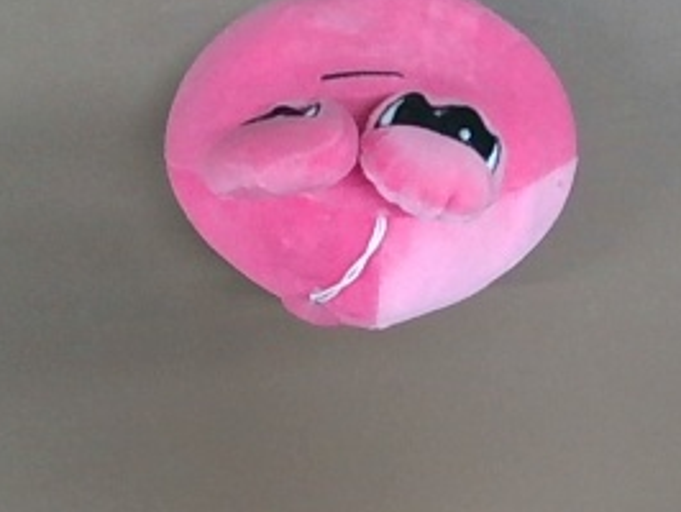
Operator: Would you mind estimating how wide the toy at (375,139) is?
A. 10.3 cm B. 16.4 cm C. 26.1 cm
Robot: B
